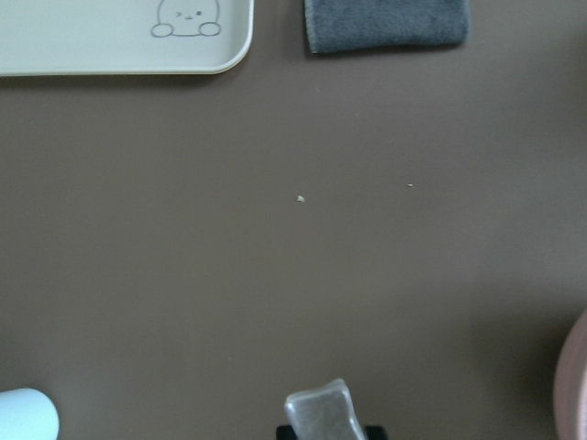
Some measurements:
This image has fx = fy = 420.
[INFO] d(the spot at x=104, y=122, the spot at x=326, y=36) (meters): 0.197
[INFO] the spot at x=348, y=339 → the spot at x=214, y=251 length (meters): 0.124
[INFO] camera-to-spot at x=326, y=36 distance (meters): 0.324
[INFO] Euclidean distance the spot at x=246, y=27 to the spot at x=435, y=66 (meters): 0.153
